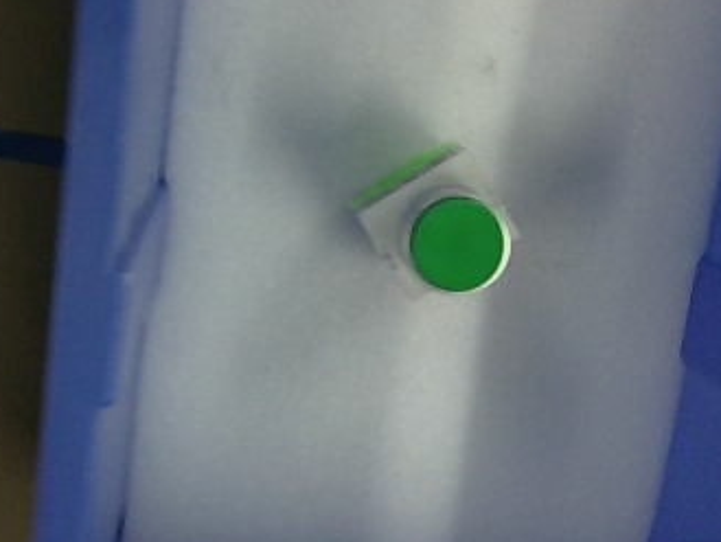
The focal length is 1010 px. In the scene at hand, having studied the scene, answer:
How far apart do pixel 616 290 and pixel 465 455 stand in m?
0.08

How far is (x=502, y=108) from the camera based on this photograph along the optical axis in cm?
34.1

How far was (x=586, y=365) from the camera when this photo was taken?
36.8 cm

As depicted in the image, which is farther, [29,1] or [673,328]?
[673,328]

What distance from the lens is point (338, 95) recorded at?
33.3 centimetres

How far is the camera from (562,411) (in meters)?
0.37

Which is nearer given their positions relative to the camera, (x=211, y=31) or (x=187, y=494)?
(x=211, y=31)

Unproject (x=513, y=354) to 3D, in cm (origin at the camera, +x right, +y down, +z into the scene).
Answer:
(5.4, 2.9, 36.4)

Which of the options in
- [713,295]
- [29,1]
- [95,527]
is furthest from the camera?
[713,295]

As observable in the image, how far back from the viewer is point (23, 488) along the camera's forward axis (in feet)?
1.19

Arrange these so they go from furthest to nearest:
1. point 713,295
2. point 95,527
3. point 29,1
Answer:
point 713,295 > point 29,1 > point 95,527

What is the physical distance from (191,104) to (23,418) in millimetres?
128

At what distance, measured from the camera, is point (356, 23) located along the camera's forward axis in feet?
1.08

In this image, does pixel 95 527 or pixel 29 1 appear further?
pixel 29 1

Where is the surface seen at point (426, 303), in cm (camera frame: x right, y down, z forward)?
(2.3, 1.1, 35.5)

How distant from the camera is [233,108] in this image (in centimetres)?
32.9

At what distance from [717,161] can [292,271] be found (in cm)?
15.0

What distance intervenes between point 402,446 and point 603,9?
0.543 ft

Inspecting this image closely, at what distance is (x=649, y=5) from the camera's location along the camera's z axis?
1.110ft

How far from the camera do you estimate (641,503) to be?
15.10 inches

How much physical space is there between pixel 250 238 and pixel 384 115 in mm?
61

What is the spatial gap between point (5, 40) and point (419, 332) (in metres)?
0.17

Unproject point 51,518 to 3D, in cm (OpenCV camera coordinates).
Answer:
(-7.5, 6.0, 24.6)
